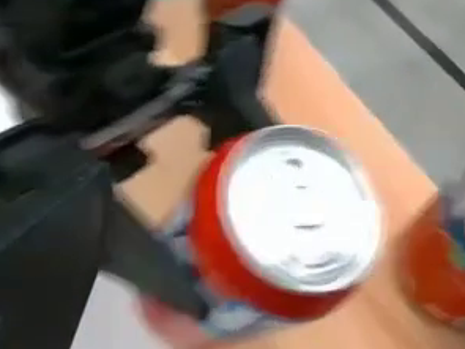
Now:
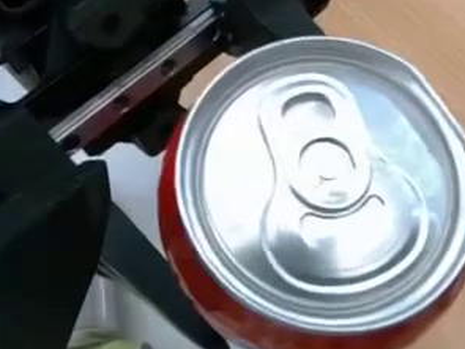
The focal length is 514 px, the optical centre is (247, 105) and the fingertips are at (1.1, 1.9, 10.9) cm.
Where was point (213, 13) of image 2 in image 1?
[191, 86]
